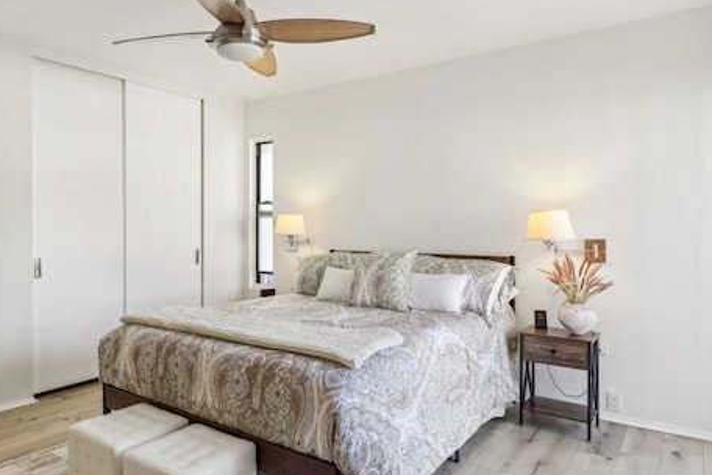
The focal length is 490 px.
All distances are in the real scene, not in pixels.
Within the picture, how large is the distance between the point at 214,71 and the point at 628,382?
4.06 metres

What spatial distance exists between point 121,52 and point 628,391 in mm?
4526

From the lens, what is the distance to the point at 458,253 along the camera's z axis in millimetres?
4163

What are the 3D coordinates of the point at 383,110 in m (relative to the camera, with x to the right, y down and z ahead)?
(0.24, -1.18, 4.56)

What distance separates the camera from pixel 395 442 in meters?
2.09

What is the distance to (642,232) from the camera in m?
3.46

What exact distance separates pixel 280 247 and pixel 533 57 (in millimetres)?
3025

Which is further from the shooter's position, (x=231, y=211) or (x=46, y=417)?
(x=231, y=211)

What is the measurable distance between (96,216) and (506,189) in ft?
11.3

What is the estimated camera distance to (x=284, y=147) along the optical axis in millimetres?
5232

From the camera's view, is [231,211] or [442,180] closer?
[442,180]

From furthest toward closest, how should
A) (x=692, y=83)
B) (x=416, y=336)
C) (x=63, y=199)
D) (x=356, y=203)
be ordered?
1. (x=356, y=203)
2. (x=63, y=199)
3. (x=692, y=83)
4. (x=416, y=336)

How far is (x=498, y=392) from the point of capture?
10.8 feet

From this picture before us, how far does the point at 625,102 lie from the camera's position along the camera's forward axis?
351cm

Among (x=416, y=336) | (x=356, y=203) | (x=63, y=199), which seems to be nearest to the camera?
(x=416, y=336)

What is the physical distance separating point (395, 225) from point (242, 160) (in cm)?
211

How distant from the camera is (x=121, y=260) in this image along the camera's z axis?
4.35 meters

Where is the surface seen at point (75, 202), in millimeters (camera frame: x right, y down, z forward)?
(-2389, -300, 4002)

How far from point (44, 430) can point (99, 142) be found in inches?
92.2

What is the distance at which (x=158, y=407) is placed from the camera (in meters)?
2.56

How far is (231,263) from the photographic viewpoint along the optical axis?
545 cm

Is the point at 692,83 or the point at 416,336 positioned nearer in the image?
the point at 416,336

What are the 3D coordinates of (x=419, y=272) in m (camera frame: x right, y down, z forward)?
(0.46, 0.26, 3.75)
